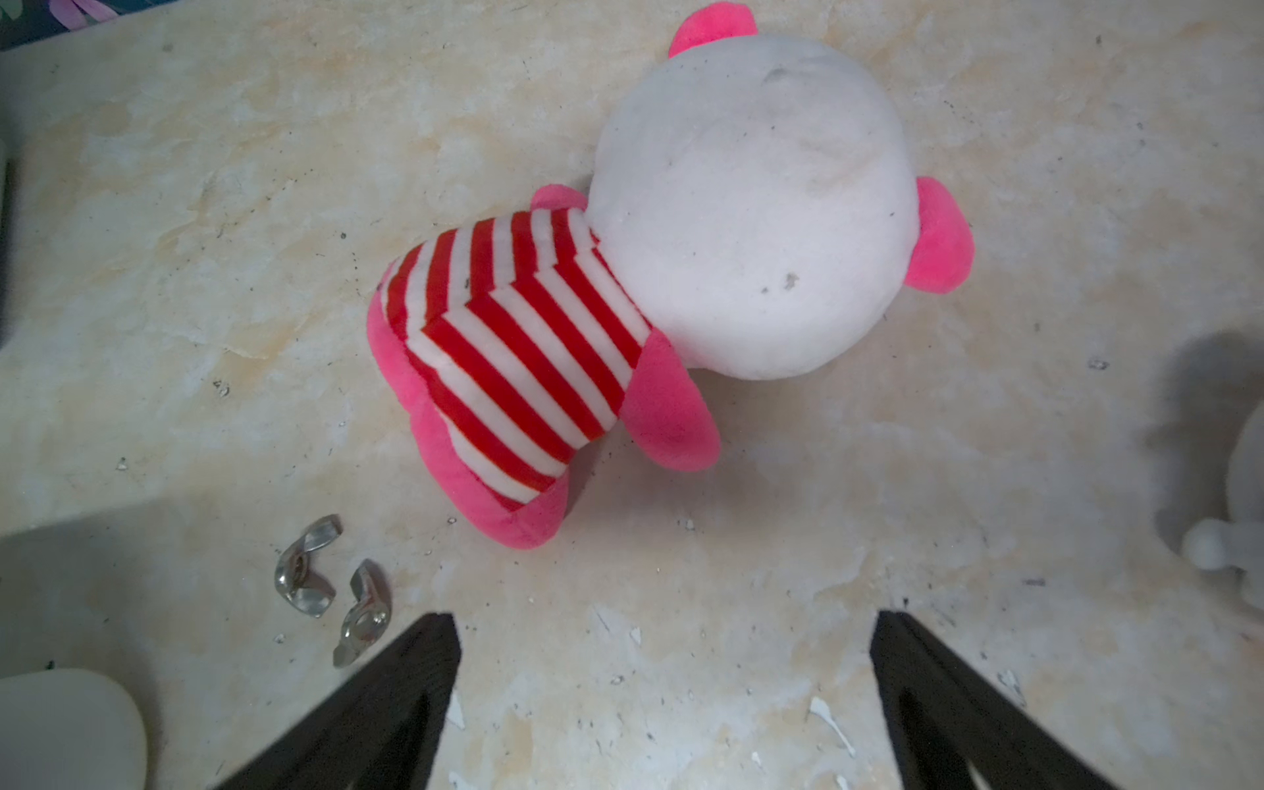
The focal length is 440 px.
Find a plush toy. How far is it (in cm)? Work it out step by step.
Pixel: (744, 239)
Edge pixels: (419, 445), (890, 103)
Size in pixels = √((890 − 419)² + (445 − 103)²) = 582 px
Physical size ≈ 16.7 cm
Distance from the camera = focal length × physical size / size in pixels = 440 × 16.7 / 582 = 12.6 cm
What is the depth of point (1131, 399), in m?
0.173
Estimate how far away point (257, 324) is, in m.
0.219
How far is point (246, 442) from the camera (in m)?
0.205
